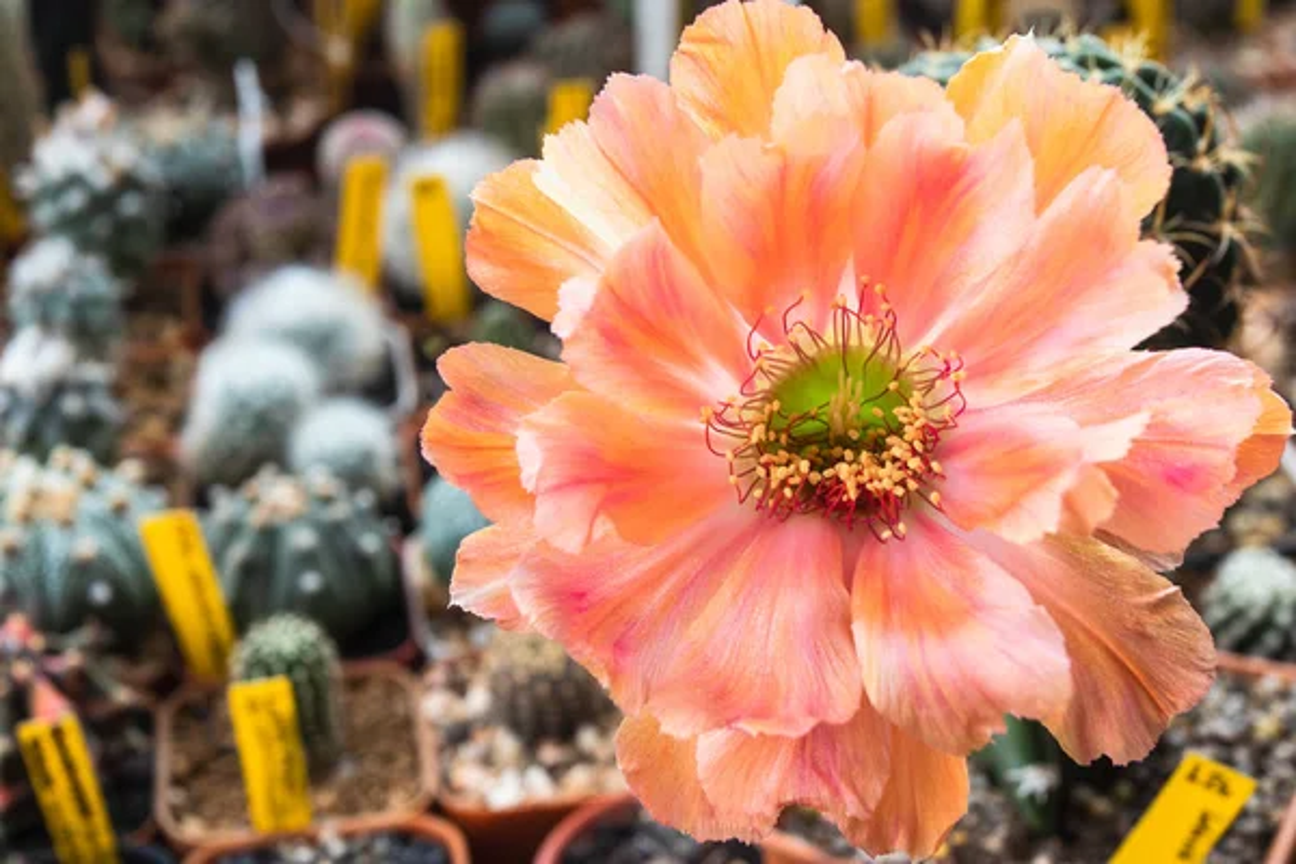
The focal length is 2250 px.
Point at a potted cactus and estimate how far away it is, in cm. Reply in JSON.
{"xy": [331, 731], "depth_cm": 54.5}
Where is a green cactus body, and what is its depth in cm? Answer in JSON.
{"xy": [1191, 191], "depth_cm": 42.2}
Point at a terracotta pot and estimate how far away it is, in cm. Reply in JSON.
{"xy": [240, 834], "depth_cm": 51.8}
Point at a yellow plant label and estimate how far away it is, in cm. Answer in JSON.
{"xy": [189, 590], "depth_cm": 55.0}
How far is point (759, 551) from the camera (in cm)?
36.3
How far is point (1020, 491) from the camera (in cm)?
34.5
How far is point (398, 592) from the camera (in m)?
0.610
